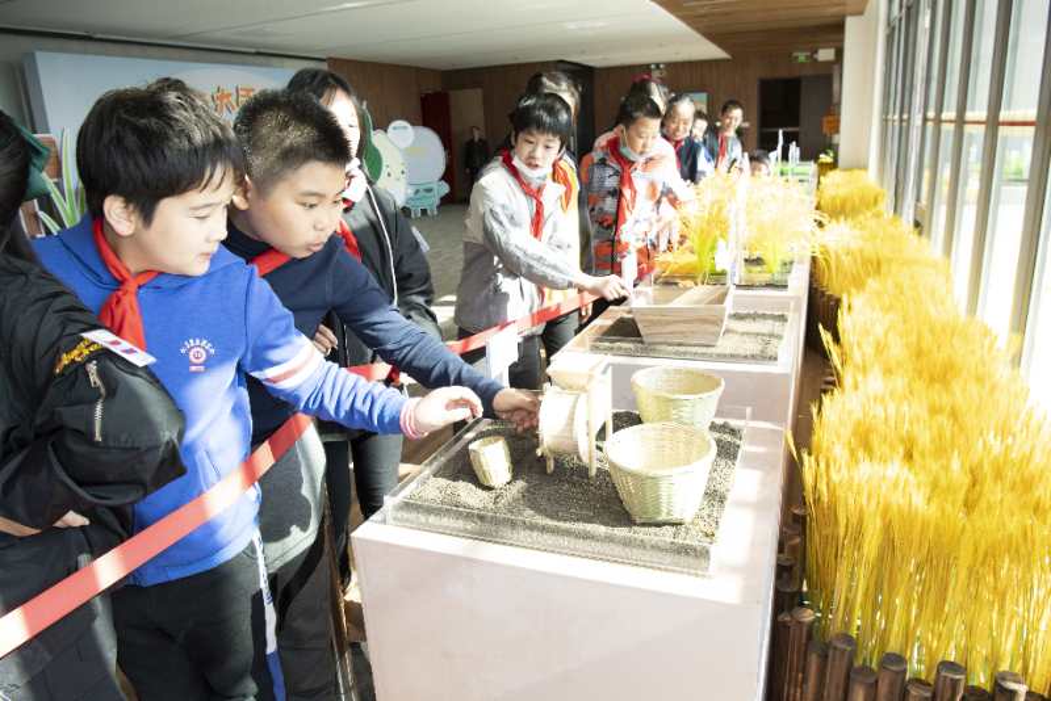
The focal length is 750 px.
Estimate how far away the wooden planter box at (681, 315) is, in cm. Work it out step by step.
Edge pixels: (630, 311), (729, 311)
Actual size ≈ 23.1 cm
Size in pixels = 729 − 630 = 99 px
Depth = focal length × actual size ÷ size in pixels = 750 × 23.1 ÷ 99 = 175.0 cm
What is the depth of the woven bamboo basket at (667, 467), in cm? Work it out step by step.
Edge pixels: (604, 451), (717, 451)
Actual size ≈ 14.4 cm
Size in pixels = 717 − 604 = 113 px
Depth = focal length × actual size ÷ size in pixels = 750 × 14.4 ÷ 113 = 95.6 cm
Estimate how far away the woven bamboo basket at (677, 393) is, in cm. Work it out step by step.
Edge pixels: (630, 382), (723, 393)
Actual size ≈ 14.8 cm
Size in pixels = √((723 − 630)² + (393 − 382)²) = 94 px
Depth = focal length × actual size ÷ size in pixels = 750 × 14.8 ÷ 94 = 118.1 cm
